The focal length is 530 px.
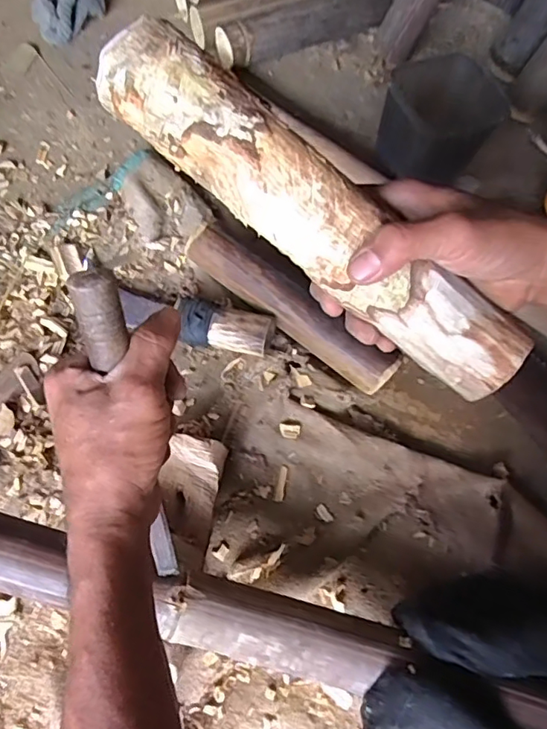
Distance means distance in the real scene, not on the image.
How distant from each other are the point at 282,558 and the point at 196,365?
22.1cm

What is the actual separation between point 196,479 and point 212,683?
0.177 meters

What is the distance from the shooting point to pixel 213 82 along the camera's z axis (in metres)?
0.299

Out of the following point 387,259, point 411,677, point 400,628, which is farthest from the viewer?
point 400,628

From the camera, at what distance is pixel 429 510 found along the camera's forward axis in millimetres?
554

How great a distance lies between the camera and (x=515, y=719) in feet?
1.417

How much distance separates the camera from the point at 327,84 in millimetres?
785

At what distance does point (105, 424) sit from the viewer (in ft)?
0.889

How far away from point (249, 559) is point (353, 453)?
0.496 ft

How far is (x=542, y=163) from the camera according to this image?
0.761 m

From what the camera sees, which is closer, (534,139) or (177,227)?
(177,227)

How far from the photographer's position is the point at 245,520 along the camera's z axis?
52.9 cm

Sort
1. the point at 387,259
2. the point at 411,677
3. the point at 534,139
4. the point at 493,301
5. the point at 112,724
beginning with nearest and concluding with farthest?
1. the point at 112,724
2. the point at 387,259
3. the point at 493,301
4. the point at 411,677
5. the point at 534,139

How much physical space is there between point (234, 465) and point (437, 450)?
220 millimetres

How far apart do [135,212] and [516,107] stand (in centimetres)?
56.2

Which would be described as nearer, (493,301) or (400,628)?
(493,301)

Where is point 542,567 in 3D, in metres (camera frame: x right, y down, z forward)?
(0.258, 0.198, 0.547)

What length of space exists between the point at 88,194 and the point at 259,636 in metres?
0.540

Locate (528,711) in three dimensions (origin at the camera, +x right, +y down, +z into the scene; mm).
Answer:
(196, 270, 436)

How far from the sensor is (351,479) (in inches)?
22.01

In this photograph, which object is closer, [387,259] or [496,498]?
[387,259]

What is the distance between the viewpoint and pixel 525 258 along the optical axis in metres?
0.321

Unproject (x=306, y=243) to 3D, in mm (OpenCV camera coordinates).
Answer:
(19, -74, 327)
